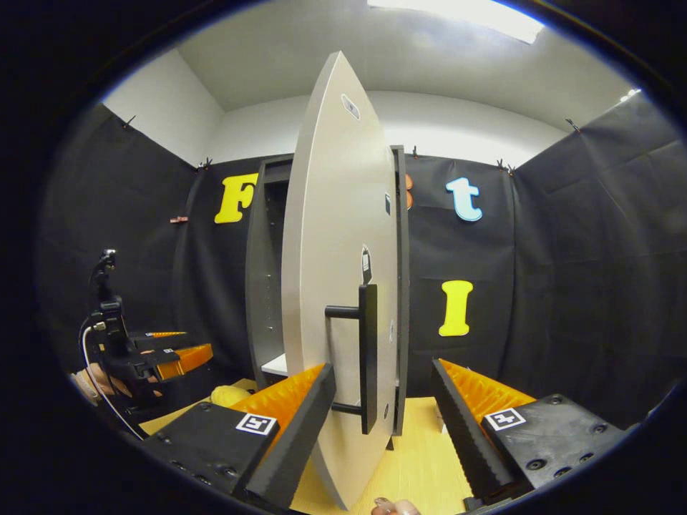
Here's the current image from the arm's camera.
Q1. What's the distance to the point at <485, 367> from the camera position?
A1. I'd estimate 1.009 meters.

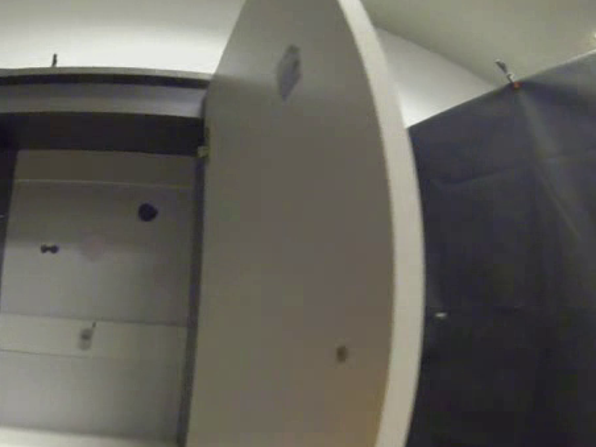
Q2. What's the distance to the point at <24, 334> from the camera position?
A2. I'd estimate 0.587 meters.

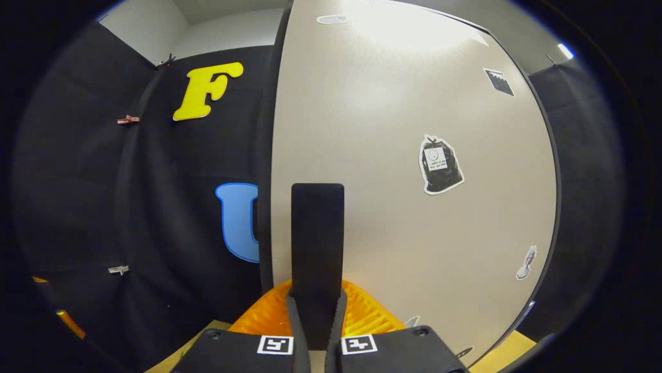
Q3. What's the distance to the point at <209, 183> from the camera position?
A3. I'd estimate 0.624 meters.

